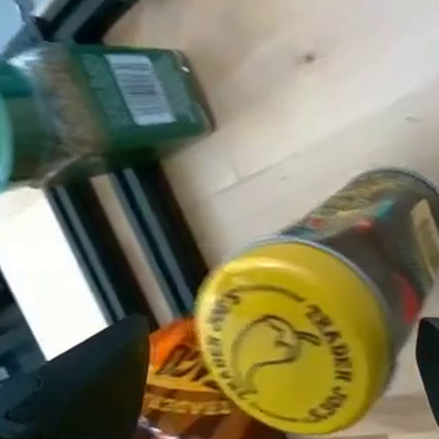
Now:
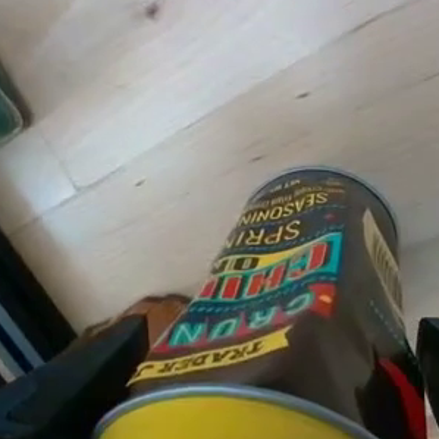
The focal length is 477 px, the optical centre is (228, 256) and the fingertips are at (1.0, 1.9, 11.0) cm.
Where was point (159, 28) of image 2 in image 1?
[313, 70]
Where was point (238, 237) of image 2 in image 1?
[330, 201]
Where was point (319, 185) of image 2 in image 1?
[393, 179]
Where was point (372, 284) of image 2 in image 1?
[405, 232]
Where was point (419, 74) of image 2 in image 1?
out of view
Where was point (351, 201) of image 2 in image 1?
[411, 190]
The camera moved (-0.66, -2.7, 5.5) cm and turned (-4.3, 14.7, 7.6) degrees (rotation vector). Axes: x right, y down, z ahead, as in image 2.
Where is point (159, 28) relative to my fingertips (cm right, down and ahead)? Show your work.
Match in image 1: (313, 70)
Lens distortion: small
Without the rotation = (313, 70) rotated by (4.3, -14.7, -7.6) degrees = (162, 27)
Shift in x = 162 - 159 = 3 px, too small to triangulate
Estimated depth ≈ 13.2 cm
Right of the camera = (x - centre x) · depth / focal length = (159 - 228) · 13.2 / 477 = -1.9 cm
Down from the camera = (y - centre y) · depth / focal length = (28 - 256) · 13.2 / 477 = -6.3 cm
From the fingertips = (right, down, depth) - fingertips = (-1.9, -6.3, 13.2) - (1.0, 1.9, 11.0) = (-2.9, -8.2, 2.2) cm
If I closed now, would that point be between the fingertips? no
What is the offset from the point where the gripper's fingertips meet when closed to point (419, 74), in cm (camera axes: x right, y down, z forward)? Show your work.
Match in image 1: out of view, so can't triangulate
Estimated depth ≈ 12.0 cm
Right of the camera = (x - centre x) · depth / focal length = (419 - 228) · 12.0 / 477 = 4.8 cm
Down from the camera = (y - centre y) · depth / focal length = (74 - 256) · 12.0 / 477 = -4.6 cm
From the fingertips = (right, down, depth) - fingertips = (4.8, -4.6, 12.0) - (1.0, 1.9, 11.0) = (3.8, -6.5, 1.0) cm
If I closed now, would that point be between the fingertips? no
